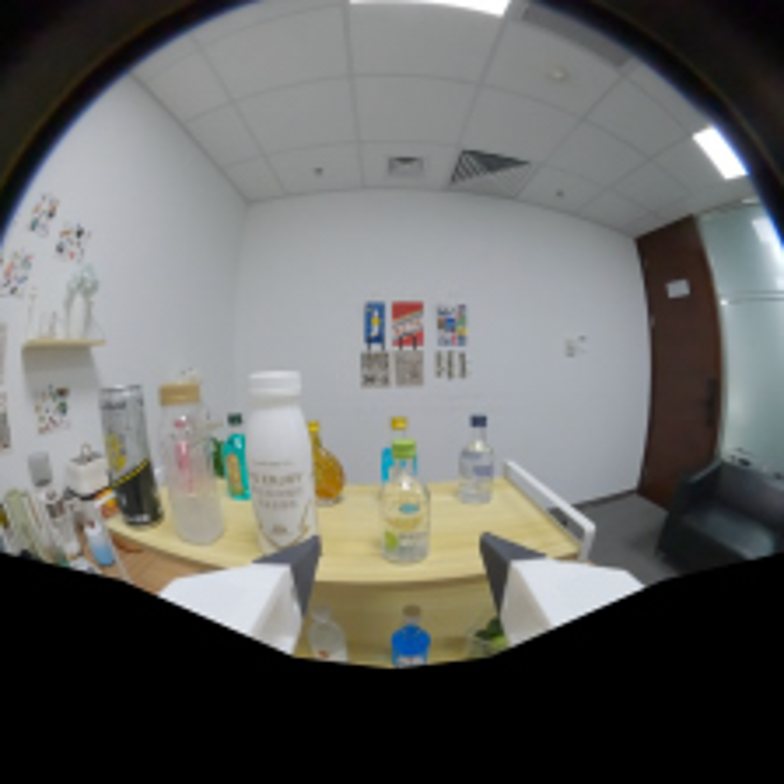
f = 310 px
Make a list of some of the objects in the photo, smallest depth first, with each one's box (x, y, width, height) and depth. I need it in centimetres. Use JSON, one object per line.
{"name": "white plastic bottle", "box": [245, 371, 73, 182], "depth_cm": 20.0}
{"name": "clear bottle with tan cap", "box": [161, 382, 63, 164], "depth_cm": 20.5}
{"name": "clear glass bottle", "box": [378, 438, 52, 126], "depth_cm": 21.2}
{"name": "clear glass bottle", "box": [392, 606, 38, 62], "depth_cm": 22.5}
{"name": "clear glass bottle", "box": [308, 606, 38, 56], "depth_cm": 22.7}
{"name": "blue liquid bottle", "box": [224, 413, 28, 87], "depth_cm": 31.0}
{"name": "clear glass bottle", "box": [458, 416, 36, 88], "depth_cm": 31.3}
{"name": "clear glass bottle", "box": [308, 420, 38, 84], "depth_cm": 31.8}
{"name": "clear glass bottle", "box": [382, 416, 34, 67], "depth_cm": 31.9}

